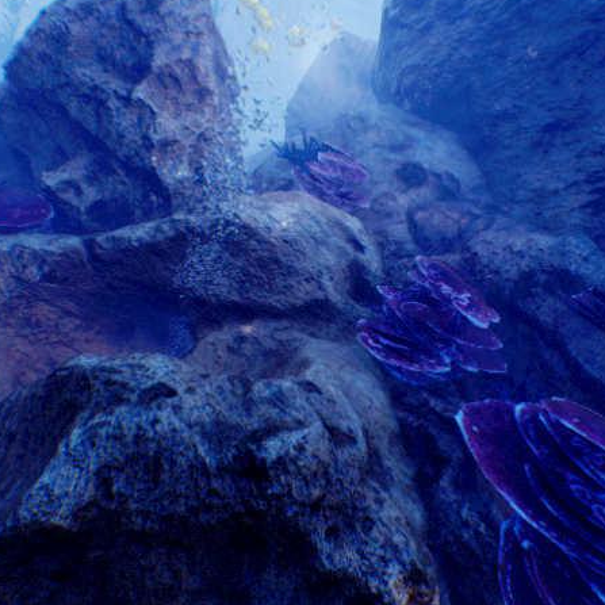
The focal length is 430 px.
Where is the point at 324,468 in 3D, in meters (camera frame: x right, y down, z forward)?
(0.13, 0.89, 2.38)

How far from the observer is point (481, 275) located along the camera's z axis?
5120mm

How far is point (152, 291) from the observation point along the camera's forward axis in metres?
4.97

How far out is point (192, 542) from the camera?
228cm

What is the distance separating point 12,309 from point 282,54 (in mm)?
36902

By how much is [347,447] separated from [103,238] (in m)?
3.48

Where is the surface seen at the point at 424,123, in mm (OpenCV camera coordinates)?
(2280, -3321, 7672)

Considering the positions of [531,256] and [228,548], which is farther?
[531,256]

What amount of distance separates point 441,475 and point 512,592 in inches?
33.3

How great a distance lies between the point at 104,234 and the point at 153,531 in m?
3.56

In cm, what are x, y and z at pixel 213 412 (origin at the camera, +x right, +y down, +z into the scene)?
(-47, 59, 246)

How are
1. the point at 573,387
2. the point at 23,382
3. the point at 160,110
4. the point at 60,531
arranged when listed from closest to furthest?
1. the point at 60,531
2. the point at 573,387
3. the point at 23,382
4. the point at 160,110

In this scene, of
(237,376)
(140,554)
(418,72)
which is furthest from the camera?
(418,72)

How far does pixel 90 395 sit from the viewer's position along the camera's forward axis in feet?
8.28

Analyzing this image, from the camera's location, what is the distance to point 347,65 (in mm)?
12621

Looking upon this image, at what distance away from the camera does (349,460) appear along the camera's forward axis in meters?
2.58

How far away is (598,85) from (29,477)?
21.9ft

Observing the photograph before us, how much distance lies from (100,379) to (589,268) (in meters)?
4.80

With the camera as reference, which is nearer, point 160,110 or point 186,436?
point 186,436

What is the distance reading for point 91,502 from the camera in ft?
7.06

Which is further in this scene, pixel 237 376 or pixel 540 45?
pixel 540 45

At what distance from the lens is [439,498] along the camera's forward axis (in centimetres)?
331

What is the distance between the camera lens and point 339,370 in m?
3.50
